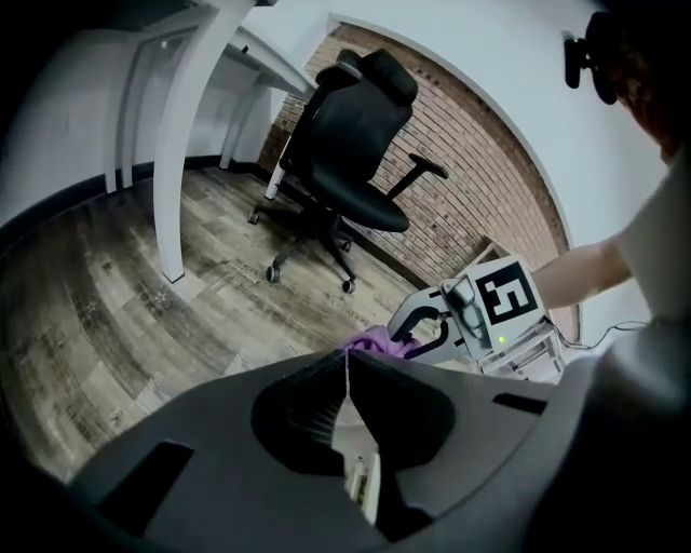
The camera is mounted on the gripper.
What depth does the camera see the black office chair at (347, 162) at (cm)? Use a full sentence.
Along the camera's viewing axis, the black office chair at (347, 162) is 73.5 cm out.
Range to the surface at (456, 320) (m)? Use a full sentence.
The surface at (456, 320) appears at a camera distance of 0.169 m.
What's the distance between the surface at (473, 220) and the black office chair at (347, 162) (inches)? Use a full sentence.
The vector from the surface at (473, 220) to the black office chair at (347, 162) has a length of 39.4 in.
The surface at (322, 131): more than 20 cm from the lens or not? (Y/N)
Y
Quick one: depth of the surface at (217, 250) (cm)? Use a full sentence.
Measured from the camera, the surface at (217, 250) is 55.5 cm away.
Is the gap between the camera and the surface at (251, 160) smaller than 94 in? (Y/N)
Y
